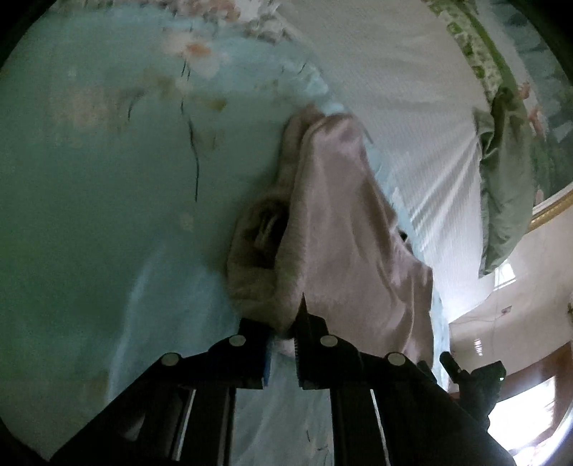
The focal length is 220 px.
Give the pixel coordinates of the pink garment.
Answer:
[340,222]

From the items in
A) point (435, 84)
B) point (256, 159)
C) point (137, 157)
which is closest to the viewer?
point (137, 157)

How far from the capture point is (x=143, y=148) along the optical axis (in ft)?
0.326

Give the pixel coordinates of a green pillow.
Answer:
(501, 186)

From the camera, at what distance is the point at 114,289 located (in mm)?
71

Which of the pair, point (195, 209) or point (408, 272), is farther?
point (408, 272)

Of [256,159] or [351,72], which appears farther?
[351,72]

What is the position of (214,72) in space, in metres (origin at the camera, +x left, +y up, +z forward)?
(0.068, 0.169, 0.170)

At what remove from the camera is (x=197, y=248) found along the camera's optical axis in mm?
110

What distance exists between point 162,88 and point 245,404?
0.211 metres

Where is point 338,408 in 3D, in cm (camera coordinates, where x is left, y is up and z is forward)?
(-1.6, -4.7, 4.8)

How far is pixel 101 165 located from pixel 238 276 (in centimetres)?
9.6

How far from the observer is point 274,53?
0.267m

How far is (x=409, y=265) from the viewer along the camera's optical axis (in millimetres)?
411

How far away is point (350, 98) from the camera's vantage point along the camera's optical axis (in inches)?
14.89

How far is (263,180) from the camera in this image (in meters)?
0.169

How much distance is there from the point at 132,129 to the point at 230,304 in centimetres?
11.6

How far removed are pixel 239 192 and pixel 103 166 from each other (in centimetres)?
9.0

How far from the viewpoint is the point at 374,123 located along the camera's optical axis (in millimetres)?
400
